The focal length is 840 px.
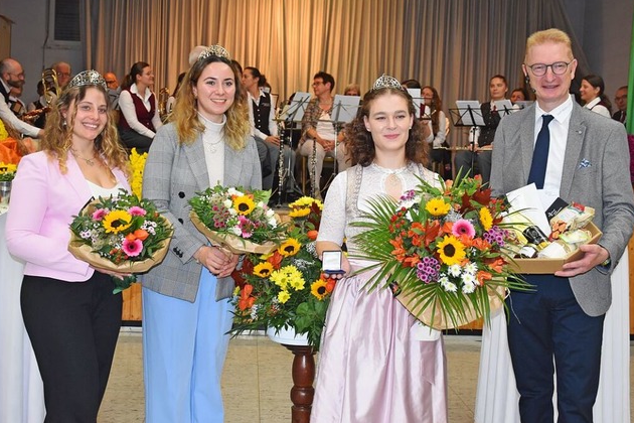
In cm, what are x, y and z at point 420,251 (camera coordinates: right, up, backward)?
(33, -13, -266)

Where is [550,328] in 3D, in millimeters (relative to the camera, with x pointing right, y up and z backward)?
(893, -448, -3211)

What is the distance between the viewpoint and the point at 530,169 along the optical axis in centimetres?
326

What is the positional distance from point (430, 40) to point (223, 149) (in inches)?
455

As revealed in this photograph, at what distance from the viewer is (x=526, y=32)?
47.6ft

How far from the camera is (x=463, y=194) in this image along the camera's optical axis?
275 cm

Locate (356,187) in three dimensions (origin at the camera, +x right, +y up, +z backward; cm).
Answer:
(15, 9, -312)

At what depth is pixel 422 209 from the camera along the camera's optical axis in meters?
2.71

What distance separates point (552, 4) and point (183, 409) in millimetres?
12537

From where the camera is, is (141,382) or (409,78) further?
(409,78)

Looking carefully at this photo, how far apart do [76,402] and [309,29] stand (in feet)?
38.9

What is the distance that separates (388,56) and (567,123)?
1142 cm

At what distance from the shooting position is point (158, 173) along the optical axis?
3.29m

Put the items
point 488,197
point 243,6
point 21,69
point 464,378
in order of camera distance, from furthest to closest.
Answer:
point 243,6 > point 21,69 > point 464,378 > point 488,197

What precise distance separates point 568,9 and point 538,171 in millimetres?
12132

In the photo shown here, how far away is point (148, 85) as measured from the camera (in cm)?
928

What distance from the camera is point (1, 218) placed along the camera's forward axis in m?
3.74

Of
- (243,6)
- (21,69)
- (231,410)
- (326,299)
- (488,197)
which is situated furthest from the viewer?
(243,6)

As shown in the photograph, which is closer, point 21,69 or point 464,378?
point 464,378

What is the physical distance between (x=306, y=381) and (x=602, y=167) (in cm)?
154

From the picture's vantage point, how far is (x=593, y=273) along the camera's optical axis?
3.11m

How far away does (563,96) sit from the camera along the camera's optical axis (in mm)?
3209
